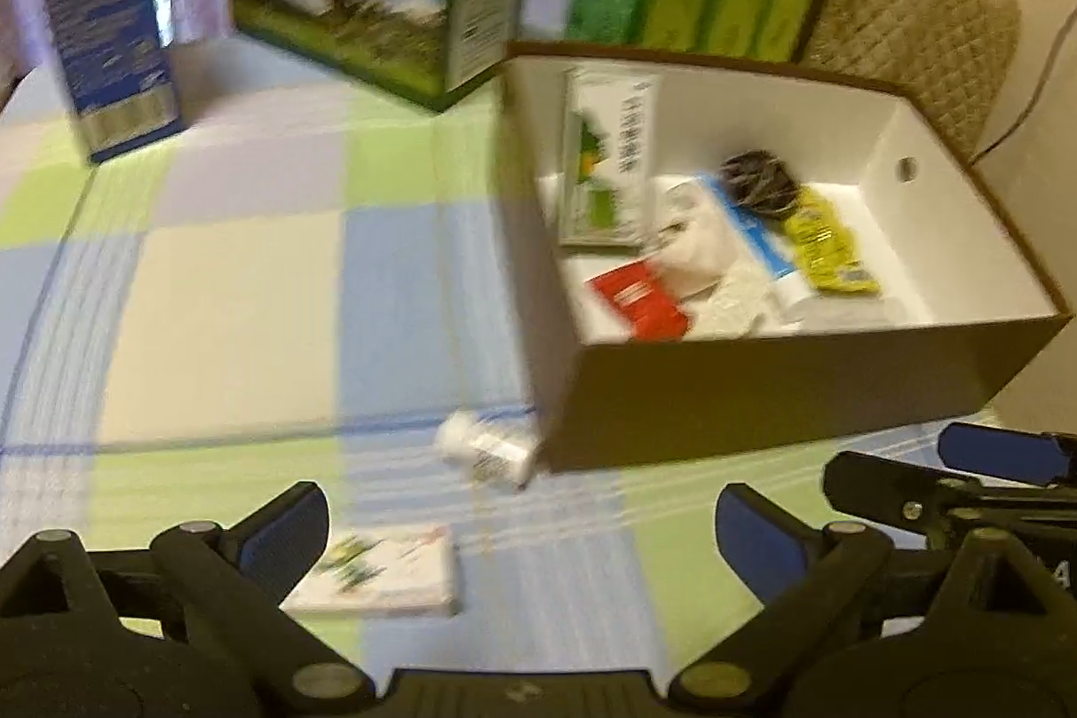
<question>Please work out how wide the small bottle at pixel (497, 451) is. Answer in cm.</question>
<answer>About 3.0 centimetres across.</answer>
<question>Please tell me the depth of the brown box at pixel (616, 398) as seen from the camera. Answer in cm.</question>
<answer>The brown box at pixel (616, 398) sits about 29.2 centimetres away.</answer>
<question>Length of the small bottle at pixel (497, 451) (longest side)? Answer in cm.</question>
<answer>close to 5.3 centimetres</answer>
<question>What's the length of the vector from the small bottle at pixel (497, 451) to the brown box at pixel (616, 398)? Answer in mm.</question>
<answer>About 73 millimetres.</answer>
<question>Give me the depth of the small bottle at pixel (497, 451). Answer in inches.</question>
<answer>Approximately 13.0 inches.</answer>
